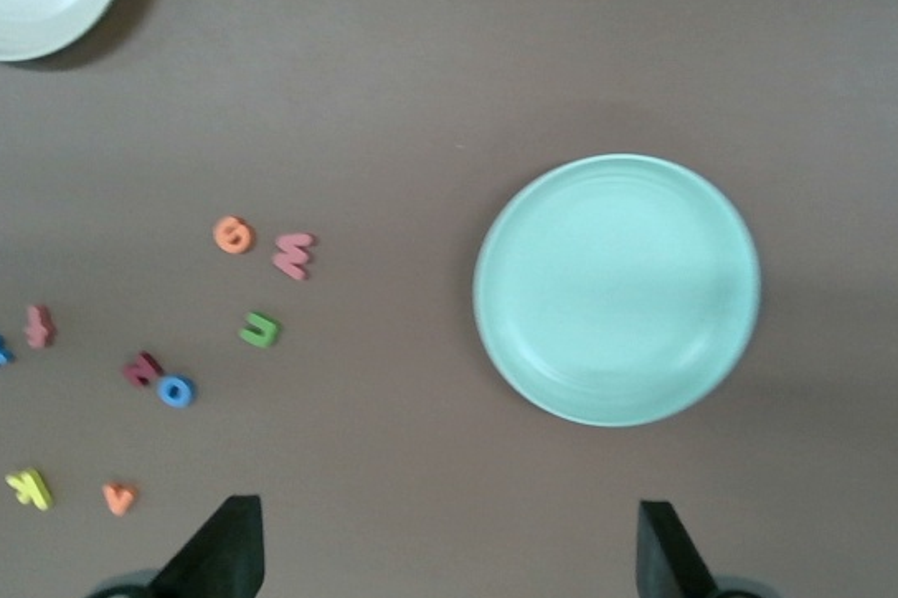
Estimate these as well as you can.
From the image, the width of the blue plate is estimated at 20cm.
